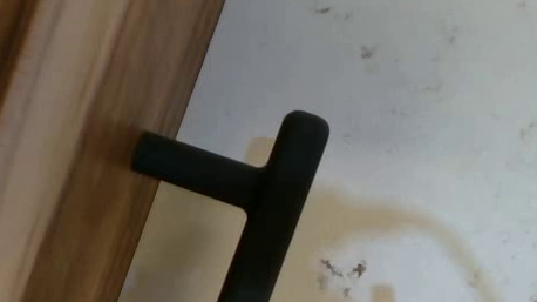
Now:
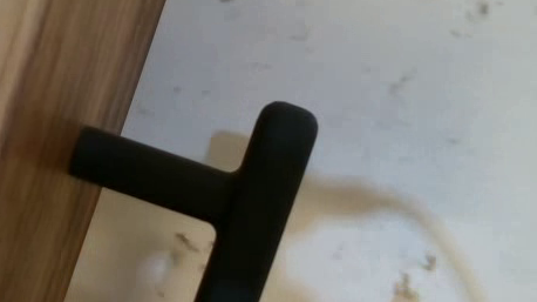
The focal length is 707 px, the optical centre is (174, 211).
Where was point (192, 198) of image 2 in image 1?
moved
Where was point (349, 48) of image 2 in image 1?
[482, 98]
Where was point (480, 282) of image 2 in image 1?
out of view
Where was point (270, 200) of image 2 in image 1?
moved
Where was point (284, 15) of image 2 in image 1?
[422, 69]
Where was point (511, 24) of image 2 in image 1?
out of view
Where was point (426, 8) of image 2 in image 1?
out of view
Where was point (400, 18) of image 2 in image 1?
[529, 71]
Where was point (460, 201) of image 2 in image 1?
out of view
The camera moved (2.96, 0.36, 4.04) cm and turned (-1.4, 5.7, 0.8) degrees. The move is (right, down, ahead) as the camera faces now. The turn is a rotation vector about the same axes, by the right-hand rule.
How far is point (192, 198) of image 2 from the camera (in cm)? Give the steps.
Same point in image 1: it moved, so can't triangulate
Estimated depth ≈ 17.4 cm
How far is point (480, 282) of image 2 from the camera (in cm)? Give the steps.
Same point in image 1: out of view, so can't triangulate
Estimated depth ≈ 23.4 cm
